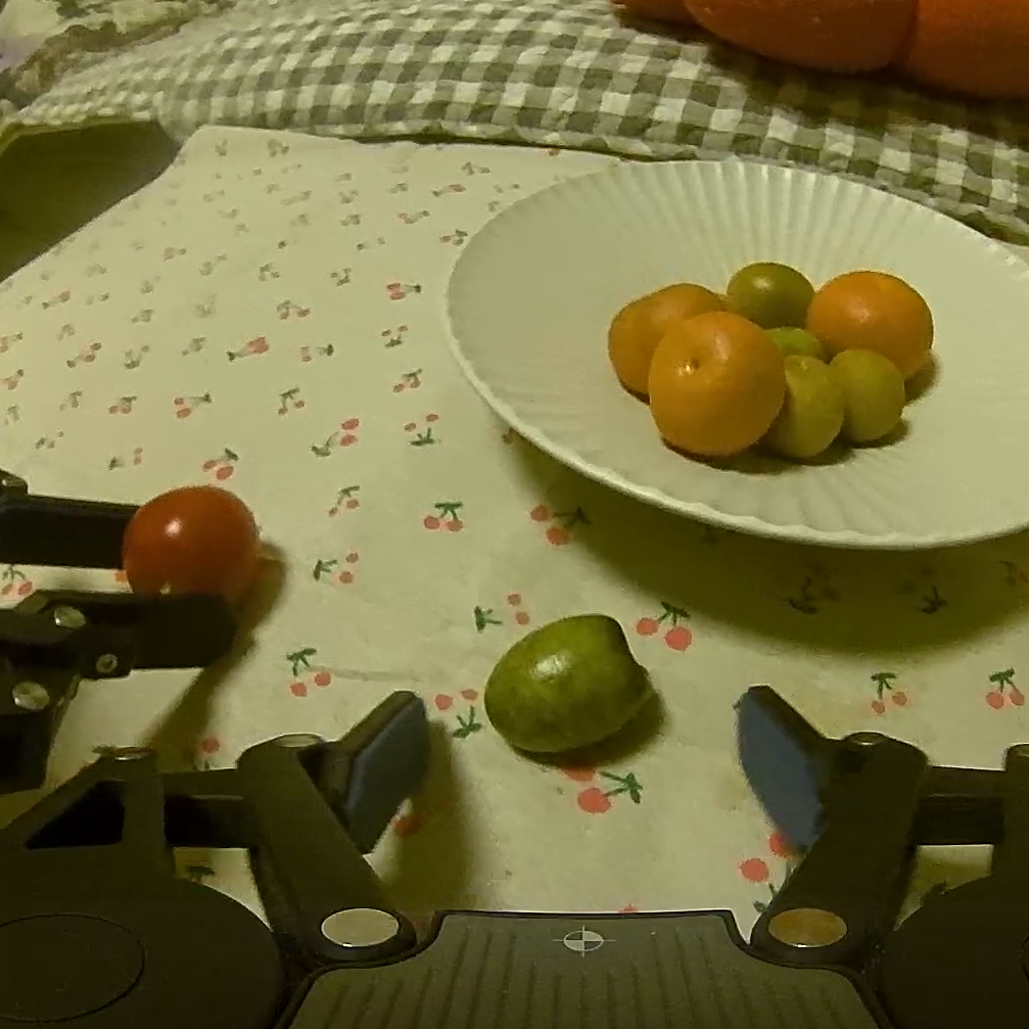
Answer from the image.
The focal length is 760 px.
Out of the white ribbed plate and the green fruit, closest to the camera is the green fruit.
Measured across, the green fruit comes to 3.2 cm.
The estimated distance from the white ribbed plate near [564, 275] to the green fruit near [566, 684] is 15.2 cm.
